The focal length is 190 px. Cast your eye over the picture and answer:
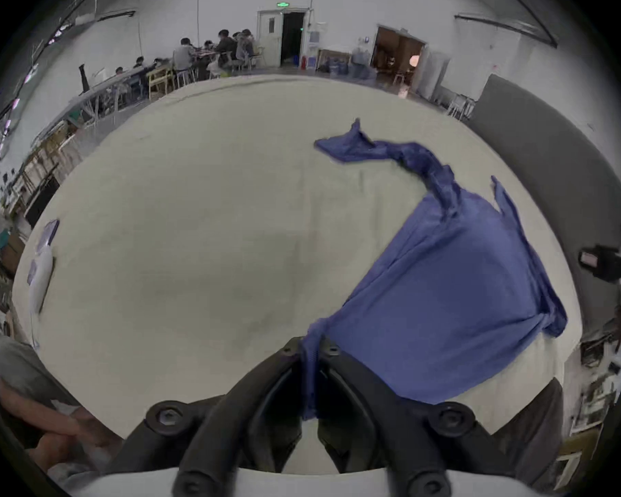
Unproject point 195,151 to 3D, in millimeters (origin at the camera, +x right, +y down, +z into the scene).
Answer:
(-220, -189, 304)

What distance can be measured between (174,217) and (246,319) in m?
0.170

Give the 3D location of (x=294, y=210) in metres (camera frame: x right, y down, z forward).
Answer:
(-0.020, -0.047, 0.238)

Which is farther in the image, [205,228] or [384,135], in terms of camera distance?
[384,135]

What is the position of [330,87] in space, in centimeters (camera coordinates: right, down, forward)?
(9.3, -75.0, 70.1)

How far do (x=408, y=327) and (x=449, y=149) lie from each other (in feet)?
1.981

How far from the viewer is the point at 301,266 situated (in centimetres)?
19.8

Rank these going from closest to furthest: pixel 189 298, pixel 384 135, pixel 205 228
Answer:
pixel 189 298, pixel 205 228, pixel 384 135

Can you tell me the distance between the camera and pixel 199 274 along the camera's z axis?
7.10 inches

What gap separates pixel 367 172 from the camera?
11.99 inches

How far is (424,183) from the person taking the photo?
31.7cm

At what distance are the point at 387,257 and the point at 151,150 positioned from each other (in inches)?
20.50

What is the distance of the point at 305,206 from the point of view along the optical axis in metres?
0.244

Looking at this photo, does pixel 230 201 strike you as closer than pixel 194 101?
Yes

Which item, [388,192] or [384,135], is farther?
[384,135]

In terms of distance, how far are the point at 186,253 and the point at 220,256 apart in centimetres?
4.3

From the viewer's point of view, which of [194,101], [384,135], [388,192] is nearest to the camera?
[388,192]

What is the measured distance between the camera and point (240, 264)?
7.57 inches

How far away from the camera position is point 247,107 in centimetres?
44.4

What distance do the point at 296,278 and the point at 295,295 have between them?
0.017 metres

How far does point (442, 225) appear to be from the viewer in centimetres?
25.5

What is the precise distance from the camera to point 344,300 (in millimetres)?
188
